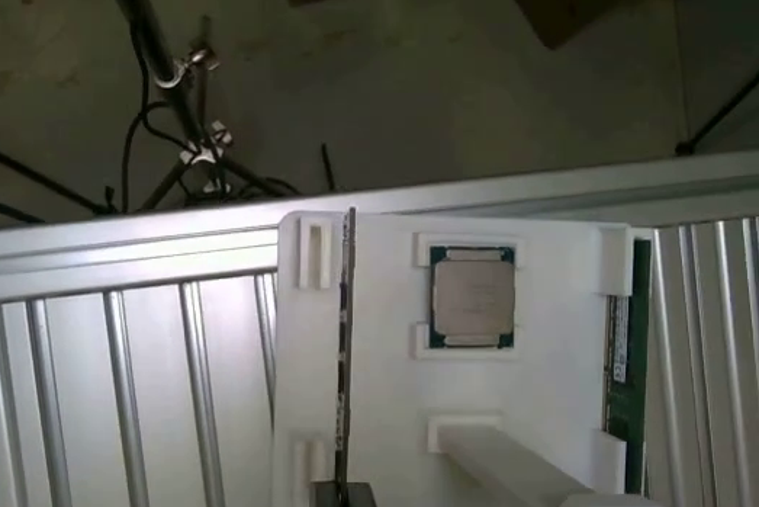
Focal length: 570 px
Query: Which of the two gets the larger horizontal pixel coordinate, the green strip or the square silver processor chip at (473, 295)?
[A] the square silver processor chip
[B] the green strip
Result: [B]
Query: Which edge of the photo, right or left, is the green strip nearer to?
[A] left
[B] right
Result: [B]
